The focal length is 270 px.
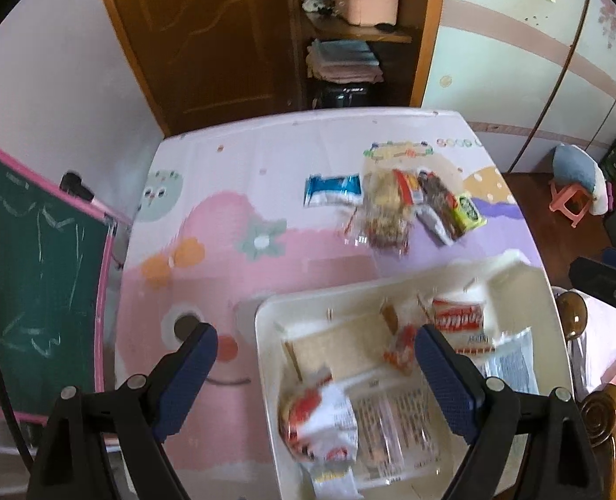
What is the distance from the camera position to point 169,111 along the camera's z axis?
4.252 feet

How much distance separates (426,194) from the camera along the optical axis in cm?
34.4

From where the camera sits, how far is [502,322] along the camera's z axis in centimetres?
27.6

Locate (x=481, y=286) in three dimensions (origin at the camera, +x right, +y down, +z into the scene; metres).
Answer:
(0.226, 0.047, 0.300)

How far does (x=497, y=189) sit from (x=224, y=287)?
0.462 m

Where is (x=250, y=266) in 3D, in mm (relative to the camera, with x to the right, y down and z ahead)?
(-75, 21, 345)

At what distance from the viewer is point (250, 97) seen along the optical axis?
131.2 cm

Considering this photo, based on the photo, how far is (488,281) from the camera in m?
0.294

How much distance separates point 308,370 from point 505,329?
0.840 feet

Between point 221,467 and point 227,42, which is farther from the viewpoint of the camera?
point 227,42

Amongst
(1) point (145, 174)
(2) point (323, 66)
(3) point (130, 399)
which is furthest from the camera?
(1) point (145, 174)

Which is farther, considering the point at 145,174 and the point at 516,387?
the point at 145,174

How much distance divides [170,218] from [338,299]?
30.1 centimetres

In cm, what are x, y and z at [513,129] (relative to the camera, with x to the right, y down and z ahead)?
(98.3, -59.0, 93.1)

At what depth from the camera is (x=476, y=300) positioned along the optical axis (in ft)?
0.972

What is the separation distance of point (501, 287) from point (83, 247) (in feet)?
2.593

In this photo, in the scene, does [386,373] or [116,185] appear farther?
[116,185]

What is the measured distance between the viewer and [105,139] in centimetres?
87.0

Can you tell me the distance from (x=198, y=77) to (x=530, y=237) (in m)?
1.535

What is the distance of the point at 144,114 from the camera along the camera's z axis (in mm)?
1168

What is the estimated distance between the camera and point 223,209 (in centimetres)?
39.0

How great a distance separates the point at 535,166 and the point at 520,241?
4.758ft

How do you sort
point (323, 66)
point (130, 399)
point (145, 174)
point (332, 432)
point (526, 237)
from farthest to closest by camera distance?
point (145, 174) → point (323, 66) → point (526, 237) → point (332, 432) → point (130, 399)
